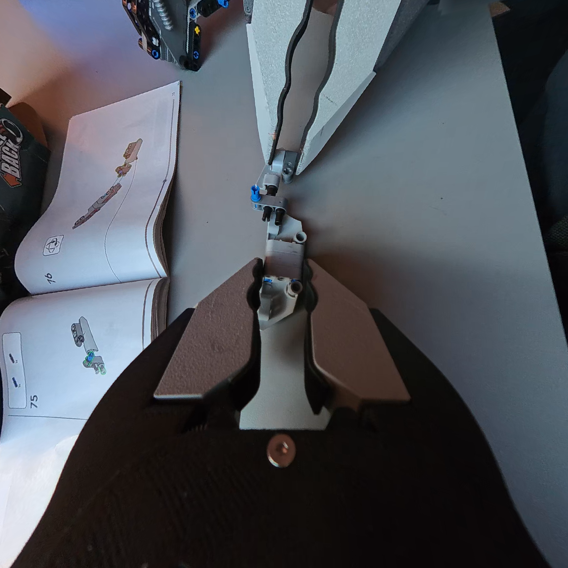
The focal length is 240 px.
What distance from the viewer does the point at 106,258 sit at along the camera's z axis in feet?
0.567

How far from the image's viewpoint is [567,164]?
0.133 metres

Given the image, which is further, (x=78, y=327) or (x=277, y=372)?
(x=78, y=327)

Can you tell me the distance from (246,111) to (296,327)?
18.2 cm

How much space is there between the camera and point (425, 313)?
0.133 metres

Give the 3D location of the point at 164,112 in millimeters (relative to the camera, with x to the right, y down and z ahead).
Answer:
(-110, -157, 218)

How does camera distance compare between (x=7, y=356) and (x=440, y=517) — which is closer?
(x=440, y=517)

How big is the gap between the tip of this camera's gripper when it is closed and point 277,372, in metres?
0.069

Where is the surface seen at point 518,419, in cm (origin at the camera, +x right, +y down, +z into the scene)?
(11.1, 6.5, 11.3)

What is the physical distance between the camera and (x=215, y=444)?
0.051 meters

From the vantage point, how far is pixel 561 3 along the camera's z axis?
18.0 centimetres

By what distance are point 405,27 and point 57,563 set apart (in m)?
0.201

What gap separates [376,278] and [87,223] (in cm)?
21.8

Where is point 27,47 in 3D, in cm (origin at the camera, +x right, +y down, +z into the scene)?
(-33.0, -30.3, 30.6)

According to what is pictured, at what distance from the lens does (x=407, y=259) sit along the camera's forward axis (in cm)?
14.2

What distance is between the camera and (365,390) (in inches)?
2.57

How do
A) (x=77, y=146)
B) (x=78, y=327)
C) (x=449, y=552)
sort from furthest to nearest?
(x=77, y=146) > (x=78, y=327) > (x=449, y=552)

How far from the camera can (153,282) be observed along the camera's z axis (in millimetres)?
165

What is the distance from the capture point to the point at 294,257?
143mm

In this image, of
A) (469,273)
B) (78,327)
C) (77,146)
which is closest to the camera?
(469,273)

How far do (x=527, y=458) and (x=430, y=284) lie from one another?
3.48 inches

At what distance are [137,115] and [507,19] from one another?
1.008ft

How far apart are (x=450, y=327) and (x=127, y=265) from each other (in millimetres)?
211

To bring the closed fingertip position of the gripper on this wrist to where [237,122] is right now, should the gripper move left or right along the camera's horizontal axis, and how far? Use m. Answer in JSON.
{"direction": "left", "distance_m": 0.038}

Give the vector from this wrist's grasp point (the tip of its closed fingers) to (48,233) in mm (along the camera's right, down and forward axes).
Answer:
(-188, -25, 38)

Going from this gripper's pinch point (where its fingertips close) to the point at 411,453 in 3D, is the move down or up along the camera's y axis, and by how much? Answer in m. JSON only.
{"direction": "down", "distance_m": 0.052}
